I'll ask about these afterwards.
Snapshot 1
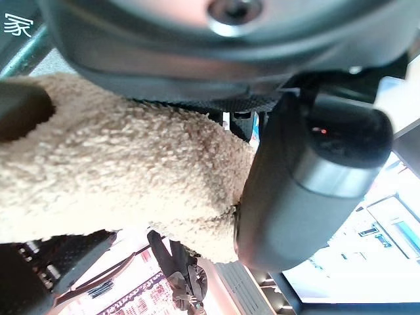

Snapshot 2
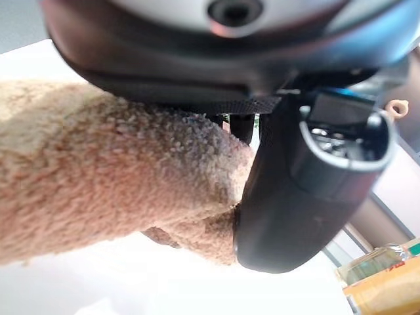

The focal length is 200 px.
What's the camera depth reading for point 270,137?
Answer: Roughly 6.3 centimeters.
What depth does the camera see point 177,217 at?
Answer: About 7.7 centimeters.
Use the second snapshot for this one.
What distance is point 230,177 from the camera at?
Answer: That's 8.2 centimeters.
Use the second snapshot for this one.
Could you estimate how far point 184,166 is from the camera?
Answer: 7.5 centimeters, roughly.
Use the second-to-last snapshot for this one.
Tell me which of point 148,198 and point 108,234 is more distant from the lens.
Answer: Point 108,234.
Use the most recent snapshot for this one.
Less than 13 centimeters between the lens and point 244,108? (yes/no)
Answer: Yes.
